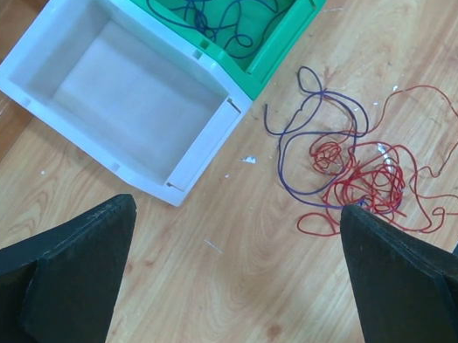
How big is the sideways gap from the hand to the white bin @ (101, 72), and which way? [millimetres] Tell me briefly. For the white bin @ (101, 72): 140 mm left.
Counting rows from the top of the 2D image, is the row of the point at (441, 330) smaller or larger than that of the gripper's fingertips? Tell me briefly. The row number is larger for the point at (441, 330).
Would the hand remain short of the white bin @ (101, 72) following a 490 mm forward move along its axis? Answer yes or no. No.
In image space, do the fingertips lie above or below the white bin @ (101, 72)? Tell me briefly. In the image, the fingertips are below the white bin @ (101, 72).
